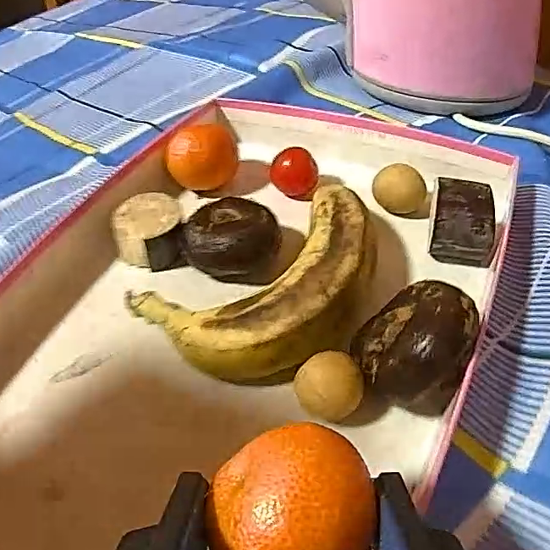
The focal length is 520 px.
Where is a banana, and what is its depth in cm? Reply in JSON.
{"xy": [264, 334], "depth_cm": 18.0}
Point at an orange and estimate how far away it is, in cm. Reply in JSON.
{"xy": [292, 503], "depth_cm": 9.9}
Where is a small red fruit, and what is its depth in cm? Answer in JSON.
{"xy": [292, 167], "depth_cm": 25.4}
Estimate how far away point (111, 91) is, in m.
0.405
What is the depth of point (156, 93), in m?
0.388
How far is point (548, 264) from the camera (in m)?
0.209
